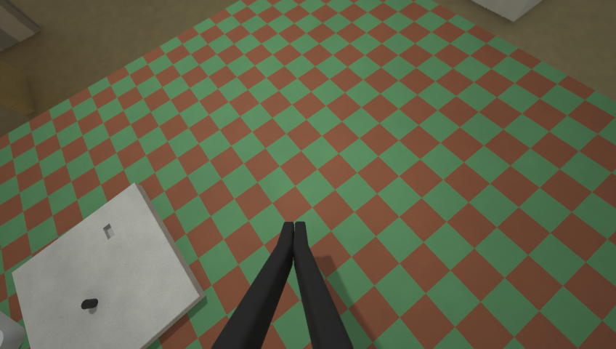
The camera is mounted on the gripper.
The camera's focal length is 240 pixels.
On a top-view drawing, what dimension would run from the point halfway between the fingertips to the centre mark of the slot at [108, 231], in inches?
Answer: 6
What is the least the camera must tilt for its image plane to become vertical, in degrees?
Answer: 66
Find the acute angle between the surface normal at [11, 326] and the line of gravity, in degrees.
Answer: 89
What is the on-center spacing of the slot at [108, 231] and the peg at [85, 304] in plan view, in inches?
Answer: 2
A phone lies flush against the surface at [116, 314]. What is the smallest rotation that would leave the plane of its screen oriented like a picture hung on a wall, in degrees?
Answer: 90
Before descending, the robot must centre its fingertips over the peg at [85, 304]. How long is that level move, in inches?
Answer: 6
